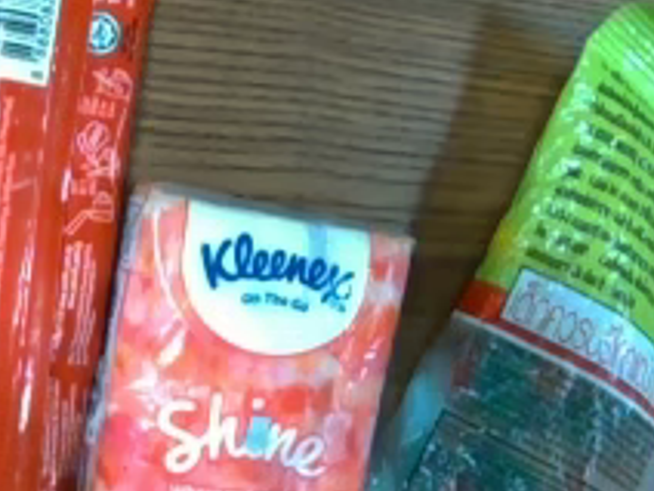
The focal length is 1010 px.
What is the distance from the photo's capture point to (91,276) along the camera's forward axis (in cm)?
18.4

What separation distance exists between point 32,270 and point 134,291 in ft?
0.067

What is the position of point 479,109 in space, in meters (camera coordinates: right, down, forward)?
(0.034, -0.031, 0.230)

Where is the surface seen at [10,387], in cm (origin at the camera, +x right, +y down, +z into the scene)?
(-5.7, 2.6, 17.9)

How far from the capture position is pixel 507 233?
0.218m

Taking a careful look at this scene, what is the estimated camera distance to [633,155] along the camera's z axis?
223 millimetres

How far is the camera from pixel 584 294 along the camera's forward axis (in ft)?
0.709

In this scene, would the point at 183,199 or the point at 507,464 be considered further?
the point at 507,464

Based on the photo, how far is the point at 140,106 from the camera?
0.196 meters

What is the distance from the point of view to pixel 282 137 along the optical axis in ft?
0.690

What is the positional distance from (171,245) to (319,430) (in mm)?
45

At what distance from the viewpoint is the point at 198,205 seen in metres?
0.177

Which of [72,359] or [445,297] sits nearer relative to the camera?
[72,359]

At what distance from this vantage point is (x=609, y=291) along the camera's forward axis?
0.219 meters

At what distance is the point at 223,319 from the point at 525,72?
10.0 cm

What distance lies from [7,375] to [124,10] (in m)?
0.071

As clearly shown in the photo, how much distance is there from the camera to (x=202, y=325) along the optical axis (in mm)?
178

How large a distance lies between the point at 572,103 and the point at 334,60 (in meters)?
0.052

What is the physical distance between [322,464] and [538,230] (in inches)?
2.68

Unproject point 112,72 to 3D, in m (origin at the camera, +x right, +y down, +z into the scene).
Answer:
(-0.041, -0.033, 0.187)
